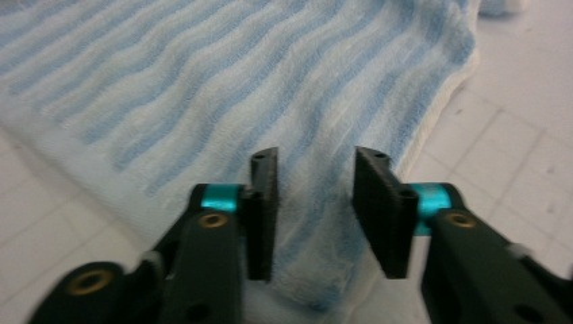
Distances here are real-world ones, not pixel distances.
Prompt: Determine the distance from the point at [175, 211] to the point at [65, 131]. Use a full sentence.
Response: A string stretched from the point at [175, 211] to the point at [65, 131] would measure 72 mm.

Prompt: The point at [331, 274] vs the point at [65, 131]: is the first one nearer the camera? Reply YES or NO.
Response: YES

Prompt: What is the true 3D distance from the point at [391, 115] to the point at [285, 80]? Use a full sentence.
Response: The 3D distance between the point at [391, 115] and the point at [285, 80] comes to 54 mm.

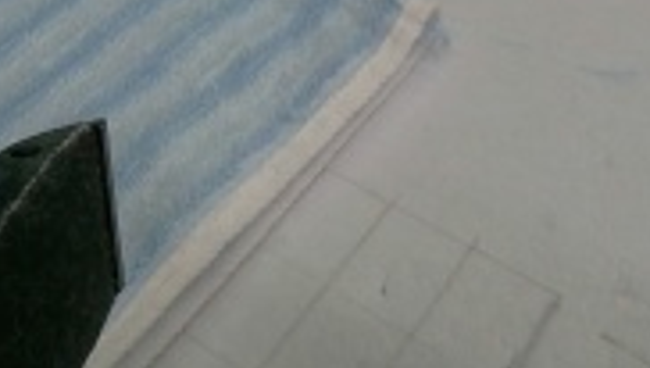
Prompt: Determine the distance from the point at [308, 298] to the point at [73, 330]. Use a full sentence.
Response: A string stretched from the point at [308, 298] to the point at [73, 330] would measure 71 mm.

Prompt: The point at [73, 330] vs the point at [83, 76]: is the first one nearer the camera? Reply YES or NO.
Response: YES

Prompt: What is the true 3D distance from the point at [19, 212] to the point at [137, 205]? Use a full sentence.
Response: The 3D distance between the point at [19, 212] and the point at [137, 205] comes to 93 mm.

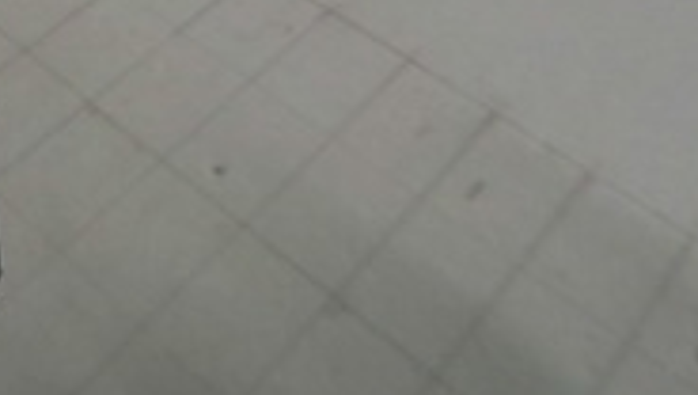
Prompt: Determine the distance from the point at [430, 210] to the point at [548, 184]. Use a full sentence.
Response: A string stretched from the point at [430, 210] to the point at [548, 184] would measure 22 mm.

Prompt: What is the true 3D distance from the point at [13, 343] to the point at [479, 358]? Use a full sentence.
Response: The 3D distance between the point at [13, 343] and the point at [479, 358] comes to 72 mm.

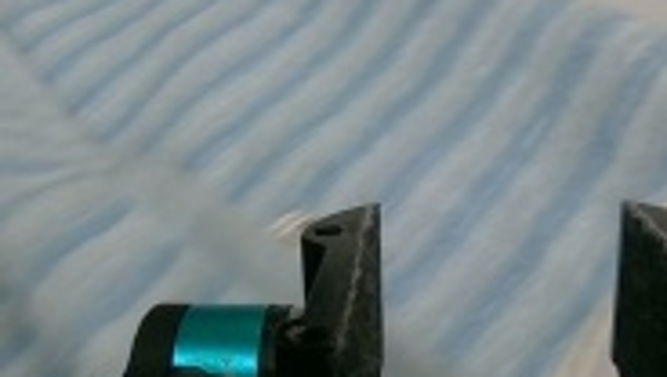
Prompt: Determine the distance from the point at [527, 360] to the point at [607, 175]. Use a full sentence.
Response: A string stretched from the point at [527, 360] to the point at [607, 175] would measure 56 mm.

Prompt: What is the true 3D distance from the point at [367, 143] to the point at [251, 146]? Use a full sentence.
Response: The 3D distance between the point at [367, 143] and the point at [251, 146] comes to 34 mm.

